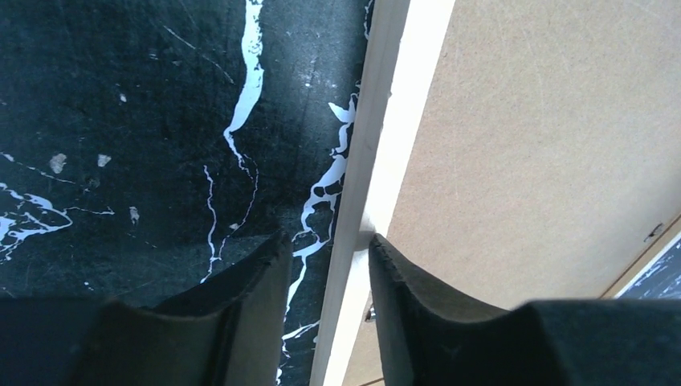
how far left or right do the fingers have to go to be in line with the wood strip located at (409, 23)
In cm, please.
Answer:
Right: 2.5 cm.
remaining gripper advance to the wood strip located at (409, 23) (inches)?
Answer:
0.9 in.
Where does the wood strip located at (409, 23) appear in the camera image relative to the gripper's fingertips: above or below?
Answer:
Above.
